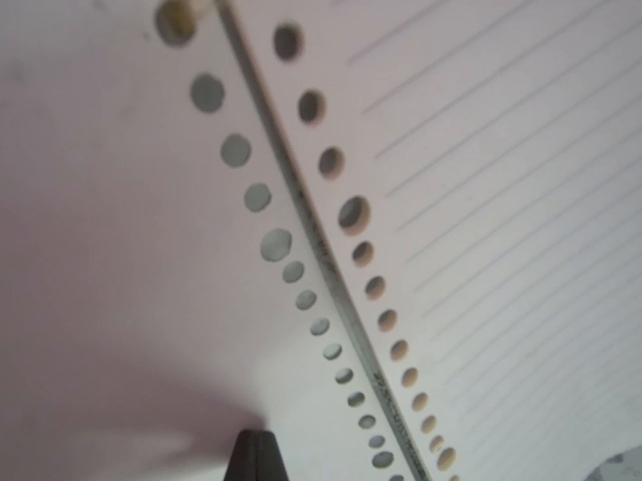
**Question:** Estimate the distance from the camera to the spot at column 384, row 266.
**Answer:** Roughly 0.084 metres

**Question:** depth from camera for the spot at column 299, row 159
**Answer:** Roughly 0.065 metres

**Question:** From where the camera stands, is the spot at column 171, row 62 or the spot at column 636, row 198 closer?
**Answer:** The spot at column 171, row 62

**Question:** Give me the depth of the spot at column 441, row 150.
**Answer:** Roughly 0.080 metres

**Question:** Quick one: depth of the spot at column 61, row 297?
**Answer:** Roughly 0.055 metres

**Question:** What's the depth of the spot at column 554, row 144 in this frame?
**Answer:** Roughly 0.094 metres

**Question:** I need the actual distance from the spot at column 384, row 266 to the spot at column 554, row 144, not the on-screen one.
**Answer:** Roughly 0.051 metres

